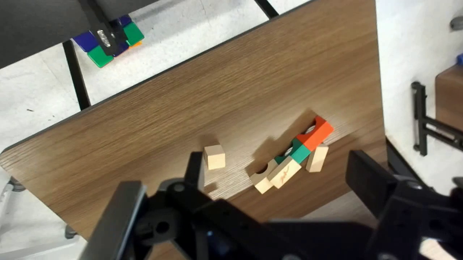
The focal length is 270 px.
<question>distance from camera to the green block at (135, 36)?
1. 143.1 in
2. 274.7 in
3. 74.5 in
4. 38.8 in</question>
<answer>4</answer>
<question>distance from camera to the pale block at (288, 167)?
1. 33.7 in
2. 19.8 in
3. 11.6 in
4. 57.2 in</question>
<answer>2</answer>
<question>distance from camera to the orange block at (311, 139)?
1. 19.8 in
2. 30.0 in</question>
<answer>1</answer>
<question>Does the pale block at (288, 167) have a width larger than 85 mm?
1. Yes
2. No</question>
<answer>2</answer>
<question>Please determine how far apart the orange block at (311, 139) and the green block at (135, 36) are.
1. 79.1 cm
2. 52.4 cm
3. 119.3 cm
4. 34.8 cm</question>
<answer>1</answer>
